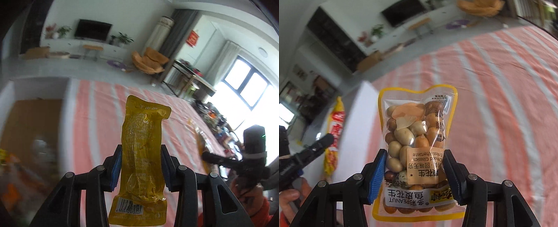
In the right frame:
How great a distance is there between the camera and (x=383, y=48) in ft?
8.799

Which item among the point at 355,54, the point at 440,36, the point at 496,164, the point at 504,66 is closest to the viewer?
the point at 496,164

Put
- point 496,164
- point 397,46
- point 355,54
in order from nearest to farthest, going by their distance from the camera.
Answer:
point 496,164
point 397,46
point 355,54

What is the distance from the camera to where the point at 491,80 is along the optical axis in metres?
0.306

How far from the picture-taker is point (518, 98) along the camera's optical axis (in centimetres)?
23.9

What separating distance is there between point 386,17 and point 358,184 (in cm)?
311.2

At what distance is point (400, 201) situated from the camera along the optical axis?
90mm

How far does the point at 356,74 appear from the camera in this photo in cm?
311.8

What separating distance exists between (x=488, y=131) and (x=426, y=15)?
270.5 cm

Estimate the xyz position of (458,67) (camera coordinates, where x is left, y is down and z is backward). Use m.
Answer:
(-0.137, -0.157, -0.403)

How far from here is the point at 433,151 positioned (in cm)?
10.4

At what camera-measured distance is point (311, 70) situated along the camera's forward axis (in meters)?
3.102

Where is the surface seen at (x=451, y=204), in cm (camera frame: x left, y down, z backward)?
(-3.0, 7.9, -8.8)

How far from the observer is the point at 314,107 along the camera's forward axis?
3.463m

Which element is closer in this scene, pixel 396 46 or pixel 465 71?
pixel 465 71

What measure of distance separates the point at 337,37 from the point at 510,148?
369.1cm

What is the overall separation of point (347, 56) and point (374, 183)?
3.712m

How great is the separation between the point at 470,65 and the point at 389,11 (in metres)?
2.784

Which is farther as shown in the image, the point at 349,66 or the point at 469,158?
the point at 349,66

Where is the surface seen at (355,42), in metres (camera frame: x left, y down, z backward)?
(1.570, -1.794, -2.539)

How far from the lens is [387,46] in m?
2.626

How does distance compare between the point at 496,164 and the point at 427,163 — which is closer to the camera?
the point at 427,163

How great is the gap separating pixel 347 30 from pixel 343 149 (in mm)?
3290
